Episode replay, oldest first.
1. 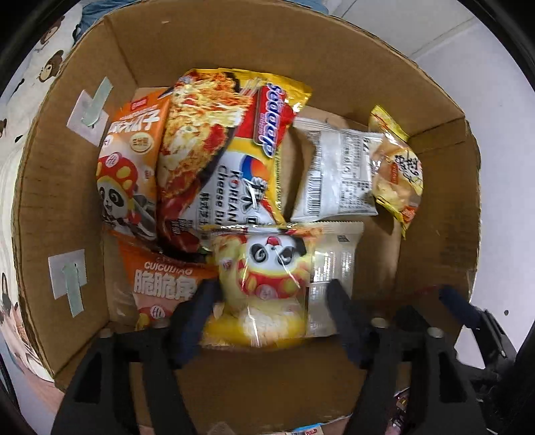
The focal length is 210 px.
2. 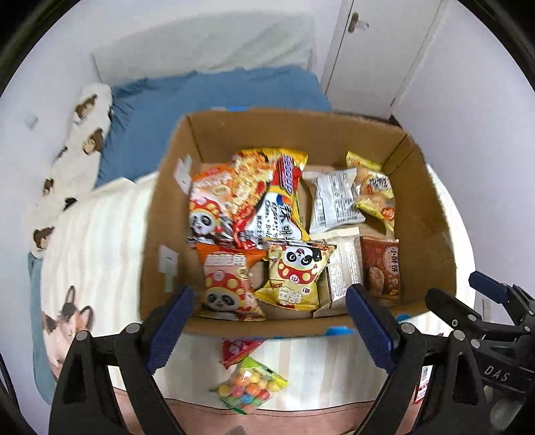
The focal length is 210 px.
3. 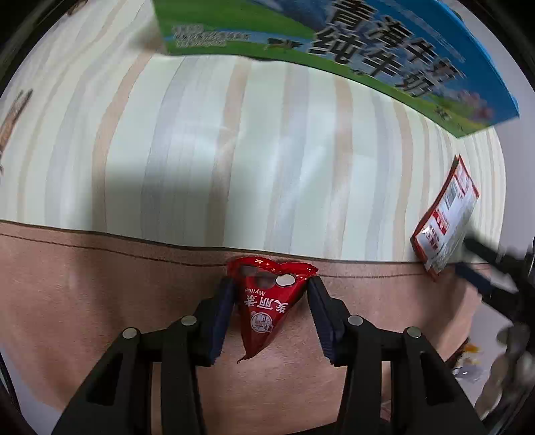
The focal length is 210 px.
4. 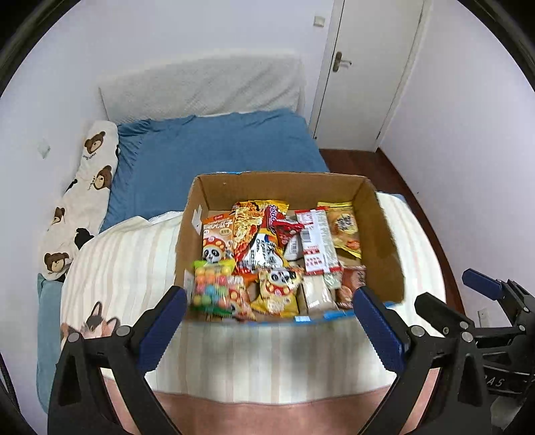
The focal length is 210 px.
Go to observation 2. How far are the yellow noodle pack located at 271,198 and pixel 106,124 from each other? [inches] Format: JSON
{"result_in": 39.5}
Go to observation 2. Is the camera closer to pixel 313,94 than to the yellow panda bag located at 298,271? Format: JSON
{"result": false}
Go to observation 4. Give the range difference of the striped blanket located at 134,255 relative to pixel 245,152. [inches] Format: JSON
{"result_in": -23.5}
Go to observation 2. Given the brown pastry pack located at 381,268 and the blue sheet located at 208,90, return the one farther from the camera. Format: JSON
{"result": "blue sheet"}
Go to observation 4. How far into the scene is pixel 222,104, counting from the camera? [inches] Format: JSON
{"result_in": 43.8}
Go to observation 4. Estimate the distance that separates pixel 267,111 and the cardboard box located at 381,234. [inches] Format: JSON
{"result_in": 47.7}
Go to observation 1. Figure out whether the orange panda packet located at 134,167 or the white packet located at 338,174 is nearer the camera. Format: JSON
{"result": "orange panda packet"}
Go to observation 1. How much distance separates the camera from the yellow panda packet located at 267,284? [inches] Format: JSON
{"result_in": 4.4}
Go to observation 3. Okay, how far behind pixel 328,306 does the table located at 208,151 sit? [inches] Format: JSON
{"result_in": 1.9}
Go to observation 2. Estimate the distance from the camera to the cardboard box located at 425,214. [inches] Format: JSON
{"result_in": 6.9}
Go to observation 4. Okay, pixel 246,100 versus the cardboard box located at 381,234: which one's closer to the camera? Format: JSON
{"result": "cardboard box located at 381,234"}
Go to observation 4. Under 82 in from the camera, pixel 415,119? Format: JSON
{"result": true}
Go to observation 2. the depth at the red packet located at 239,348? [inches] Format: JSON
{"result_in": 7.6}
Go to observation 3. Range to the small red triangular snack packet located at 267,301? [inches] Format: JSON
{"result_in": 4.0}
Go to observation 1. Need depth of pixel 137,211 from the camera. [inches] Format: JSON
{"result_in": 4.4}
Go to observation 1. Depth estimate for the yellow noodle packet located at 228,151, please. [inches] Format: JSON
{"result_in": 4.5}
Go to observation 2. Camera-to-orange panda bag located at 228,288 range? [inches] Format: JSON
{"result_in": 7.4}
